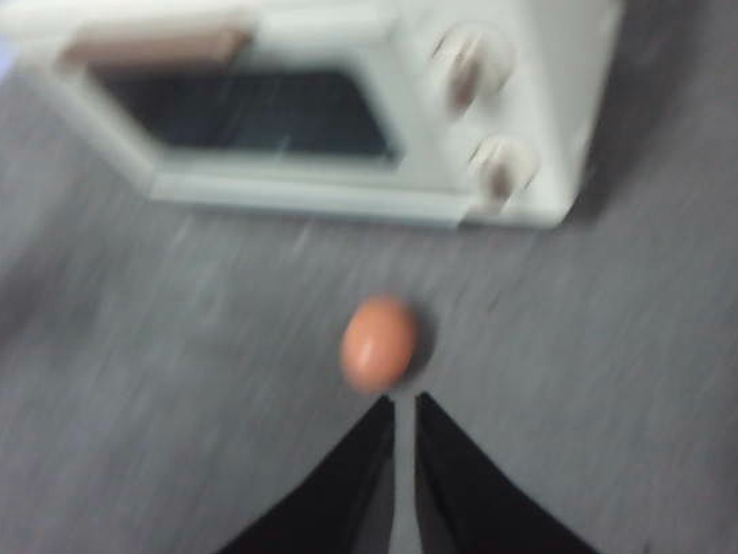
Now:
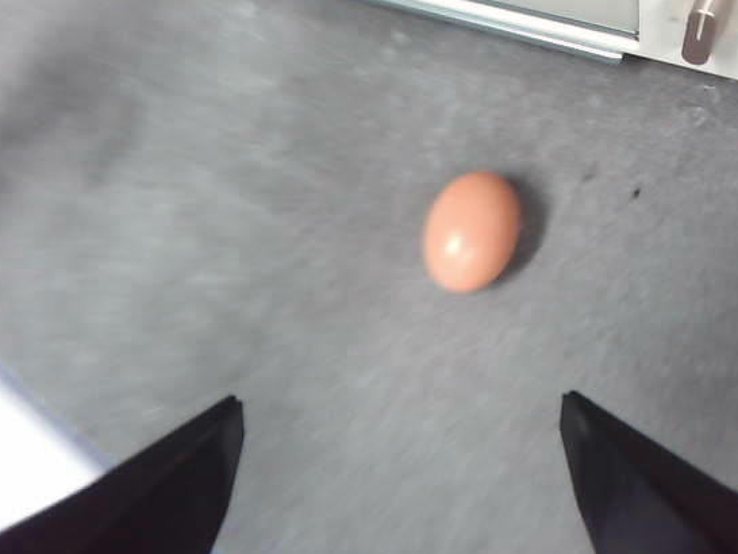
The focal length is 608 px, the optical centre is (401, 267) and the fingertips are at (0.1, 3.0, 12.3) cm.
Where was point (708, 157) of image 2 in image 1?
[537, 272]
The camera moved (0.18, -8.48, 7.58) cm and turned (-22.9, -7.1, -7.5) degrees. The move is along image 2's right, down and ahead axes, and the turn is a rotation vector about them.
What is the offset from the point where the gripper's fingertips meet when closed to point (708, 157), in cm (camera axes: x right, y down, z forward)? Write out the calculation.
Match in image 1: (537, 272)
Lens distortion: small
Corrected for the turn = (537, 272) rotated by (22.9, 7.1, 7.5) degrees = (649, 38)
Disparity in y = 38 - 157 = -119 px
Pixels from centre = 38 - 267 = -229 px
Depth = (focal length * move down - pixels from centre * move ahead) / disparity = (608 * (-8.48) - (-229) * 7.58) / (-119) = (-5155.84 - (-1735.82)) / (-119) = -3420.02 / (-119) = 28.7 cm
Right of the camera = (x - centre x) * depth / focal length = (708 - 401) * 28.7 / 608 = 14.5 cm
Down from the camera = (y - centre y) * depth / focal length = (157 - 267) * 28.7 / 608 = -5.2 cm
Offset = (right, down, depth) - fingertips = (14.5, -5.2, 28.7) - (0.1, 3.0, 12.3) = (14.4, -8.2, 16.4) cm
Between the fingers? no
